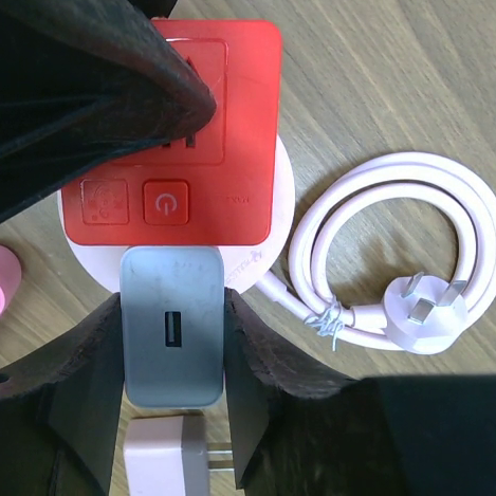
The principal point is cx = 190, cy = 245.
Question: Report x, y, z in cm for the red cube socket, relative to the camera, with axes x right, y down, z forward.
Answer: 0.2, -1.5, 11.4

Question: Output the position of the plug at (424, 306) relative to the camera: x, y, z in cm, axes x right, y down, z forward.
Answer: 10.4, 2.7, 18.4

